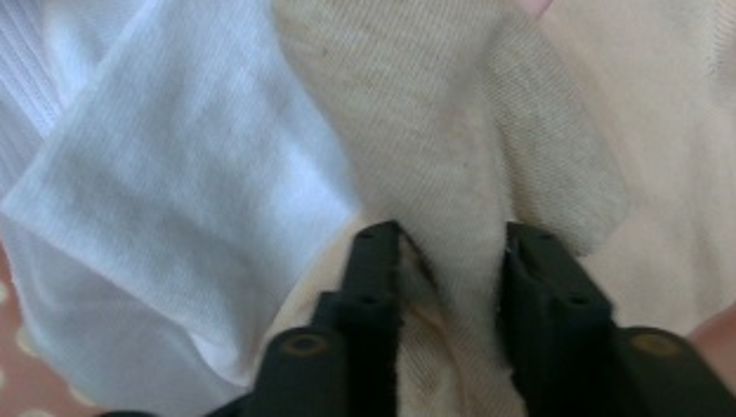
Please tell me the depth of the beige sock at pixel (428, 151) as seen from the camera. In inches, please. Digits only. 3
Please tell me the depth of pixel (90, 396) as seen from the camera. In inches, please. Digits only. 5
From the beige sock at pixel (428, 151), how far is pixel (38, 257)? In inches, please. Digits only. 4
